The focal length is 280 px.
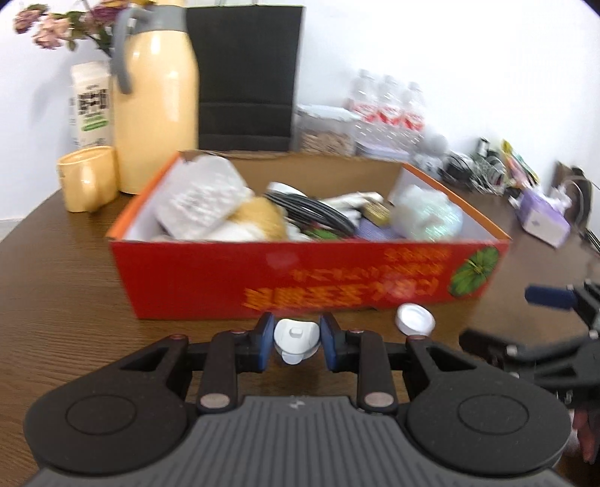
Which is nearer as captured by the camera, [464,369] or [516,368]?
[464,369]

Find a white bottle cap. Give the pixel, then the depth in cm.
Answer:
(415,318), 20.4 cm

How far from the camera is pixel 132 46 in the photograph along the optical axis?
0.26 metres

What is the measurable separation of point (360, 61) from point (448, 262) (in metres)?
0.54

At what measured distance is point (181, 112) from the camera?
34.6cm

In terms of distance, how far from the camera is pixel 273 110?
1.525ft

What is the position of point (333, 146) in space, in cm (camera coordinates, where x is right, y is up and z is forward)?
(6.5, 19.3, 49.7)

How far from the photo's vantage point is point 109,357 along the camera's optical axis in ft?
0.49

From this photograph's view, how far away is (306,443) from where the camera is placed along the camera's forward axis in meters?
0.05

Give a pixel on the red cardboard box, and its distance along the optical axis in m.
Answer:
(262,277), 0.176 m

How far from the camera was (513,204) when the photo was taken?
556mm

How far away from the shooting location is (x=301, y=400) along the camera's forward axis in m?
0.06

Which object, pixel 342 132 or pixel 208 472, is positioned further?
pixel 342 132

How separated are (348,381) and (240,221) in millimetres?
141

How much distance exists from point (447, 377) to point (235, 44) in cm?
54.3

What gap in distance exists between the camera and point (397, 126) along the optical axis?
0.57 m

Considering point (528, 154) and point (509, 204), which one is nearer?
point (509, 204)

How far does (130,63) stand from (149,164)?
156 mm

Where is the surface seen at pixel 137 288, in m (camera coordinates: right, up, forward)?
(-0.108, -0.026, 0.166)
